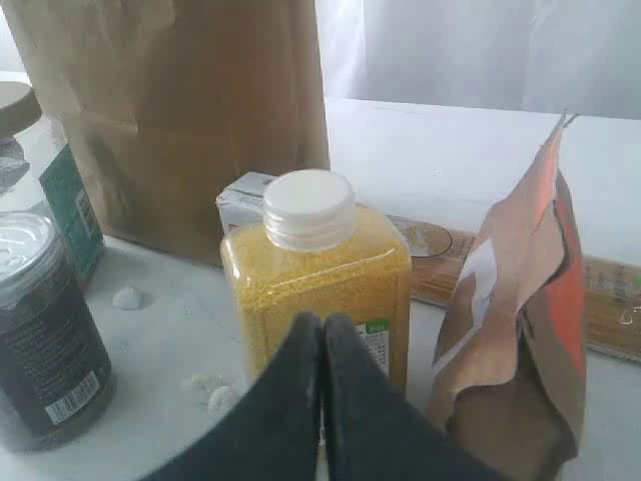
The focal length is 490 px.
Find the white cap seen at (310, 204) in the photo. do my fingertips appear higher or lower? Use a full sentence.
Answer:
In the photo, the fingertips appear lower than the white cap seen at (310, 204).
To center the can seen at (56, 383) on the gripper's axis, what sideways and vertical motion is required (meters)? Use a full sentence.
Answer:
To line the gripper up with the can seen at (56, 383), it should move 0.145 m left and 0.111 m down.
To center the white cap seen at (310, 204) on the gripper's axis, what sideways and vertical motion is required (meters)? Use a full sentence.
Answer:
To line the gripper up with the white cap seen at (310, 204), it should move 0.002 m left and 0.005 m up.
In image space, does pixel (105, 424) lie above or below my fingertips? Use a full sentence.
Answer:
Pixel (105, 424) appears below the fingertips in the photo.
